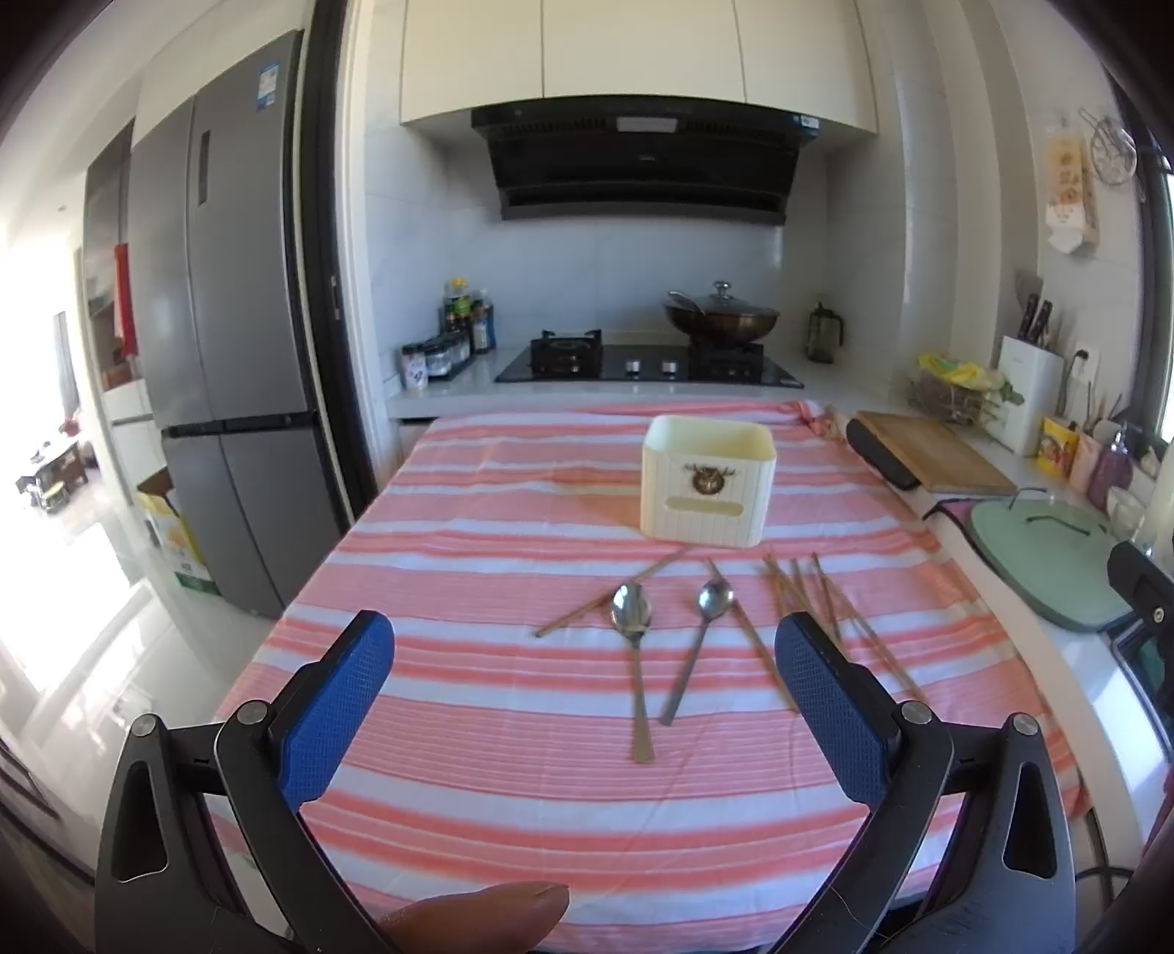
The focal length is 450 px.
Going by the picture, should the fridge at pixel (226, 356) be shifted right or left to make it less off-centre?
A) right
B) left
A
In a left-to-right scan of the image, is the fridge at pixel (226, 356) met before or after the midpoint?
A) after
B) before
B
